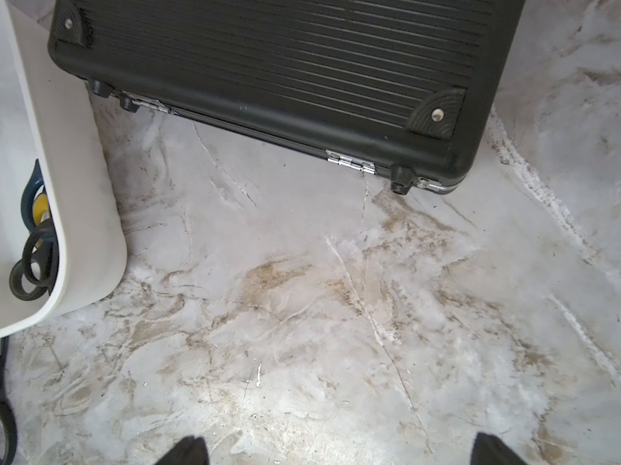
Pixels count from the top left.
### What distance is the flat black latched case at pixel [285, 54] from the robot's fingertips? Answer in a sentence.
The distance separating the flat black latched case at pixel [285, 54] from the fingertips is 0.193 m.

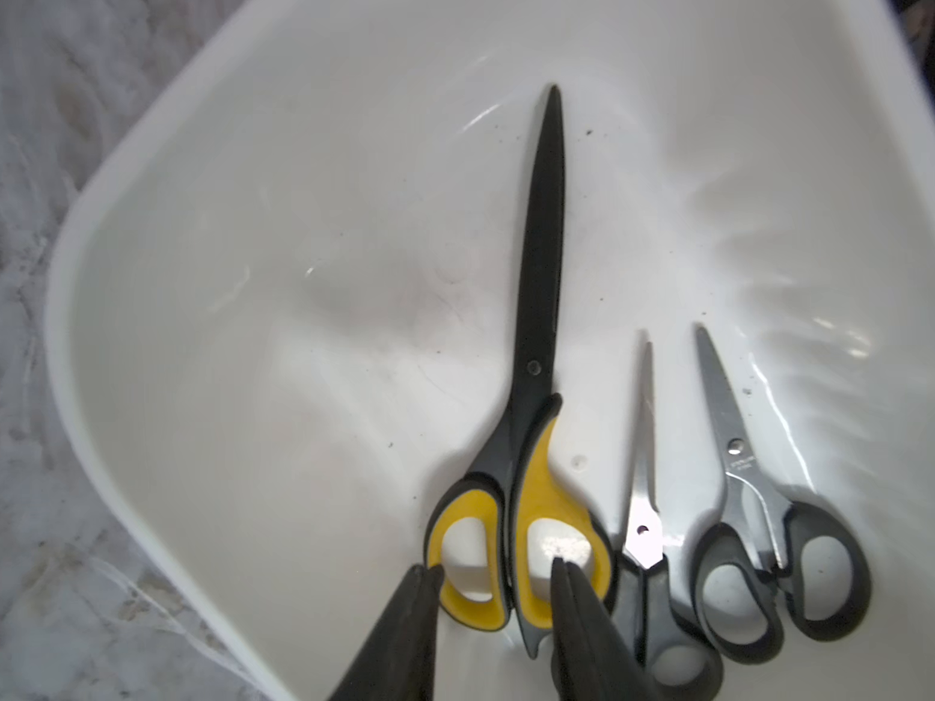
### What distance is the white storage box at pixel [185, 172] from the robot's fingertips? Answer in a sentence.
The distance separating the white storage box at pixel [185, 172] from the fingertips is 0.104 m.

